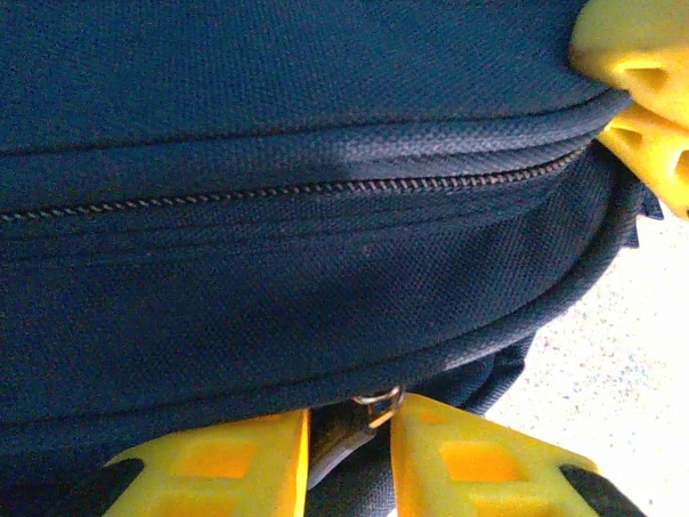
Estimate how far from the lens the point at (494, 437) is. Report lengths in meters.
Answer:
0.071
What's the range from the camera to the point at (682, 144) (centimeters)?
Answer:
7.7
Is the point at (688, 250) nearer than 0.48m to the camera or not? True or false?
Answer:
True.
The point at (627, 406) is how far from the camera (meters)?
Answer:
0.256
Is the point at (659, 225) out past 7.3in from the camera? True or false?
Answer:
True.
